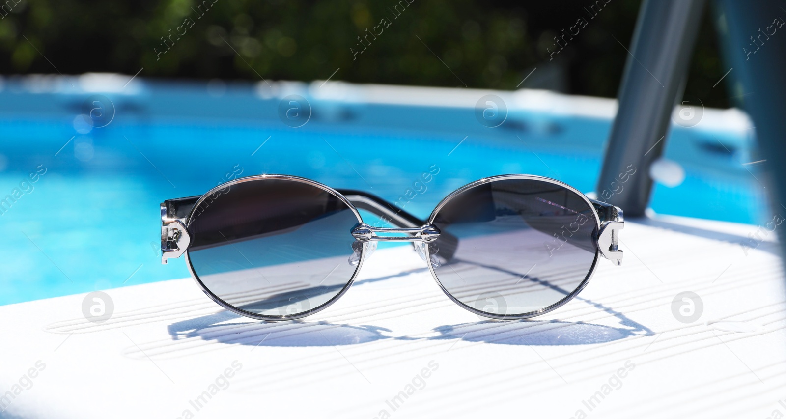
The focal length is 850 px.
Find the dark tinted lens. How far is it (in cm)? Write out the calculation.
Position in the image: (273, 246)
Edge pixels: (191, 241), (351, 251)
Span in pixels = sqrt((351 - 191)^2 + (251 - 241)^2) = 160 px
Physical span ≈ 5.0 cm
Depth = focal length * physical span / span in pixels = 850 * 5.0 / 160 = 26.6 cm
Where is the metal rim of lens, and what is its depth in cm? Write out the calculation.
Position in the image: (263, 316)
Edge pixels: (197, 285), (356, 209)
Span in pixels = sqrt((356 - 197)^2 + (285 - 209)^2) = 176 px
Physical span ≈ 5.3 cm
Depth = focal length * physical span / span in pixels = 850 * 5.3 / 176 = 25.6 cm
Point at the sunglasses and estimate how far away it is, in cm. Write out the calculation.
Position in the image: (334, 243)
Edge pixels: (161, 243), (617, 243)
Span in pixels = 617 - 161 = 456 px
Physical span ≈ 14.3 cm
Depth = focal length * physical span / span in pixels = 850 * 14.3 / 456 = 26.7 cm
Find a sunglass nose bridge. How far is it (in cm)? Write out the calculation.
Position in the image: (409, 232)
Edge pixels: (352, 233), (438, 234)
Span in pixels = sqrt((438 - 352)^2 + (234 - 233)^2) = 86 px
Physical span ≈ 2.7 cm
Depth = focal length * physical span / span in pixels = 850 * 2.7 / 86 = 26.7 cm
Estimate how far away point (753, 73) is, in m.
0.18
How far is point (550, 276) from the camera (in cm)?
27.0
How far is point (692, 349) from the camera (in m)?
0.24
